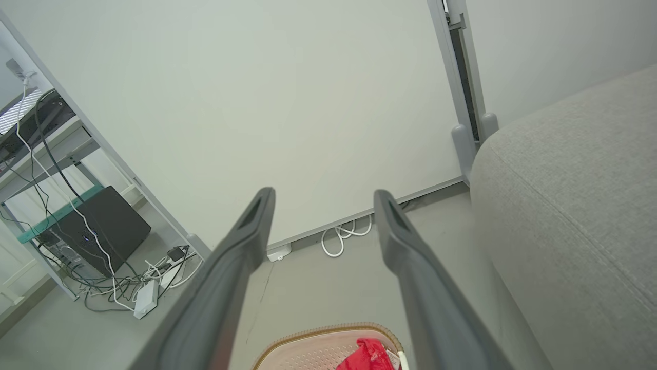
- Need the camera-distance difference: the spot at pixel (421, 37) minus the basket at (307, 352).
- Something like 9.1 cm.
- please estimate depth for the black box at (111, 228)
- Maybe 177.4 cm.
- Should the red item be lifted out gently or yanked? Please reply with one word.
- Gently
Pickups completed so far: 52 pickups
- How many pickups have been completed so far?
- 52 pickups
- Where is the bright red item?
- It is inside the light pinkish container at the bottom of the view.
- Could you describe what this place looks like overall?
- It is an indoor room with a grey floor, large pale panels and a rounded grey upholstered piece on the right. On the left there is a desk or shelf area with a dark box-like object and many tangled cables. Two dark gripper fingers reach in from the bottom, near a container with something red in it.
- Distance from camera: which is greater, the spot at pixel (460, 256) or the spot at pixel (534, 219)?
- The spot at pixel (460, 256).
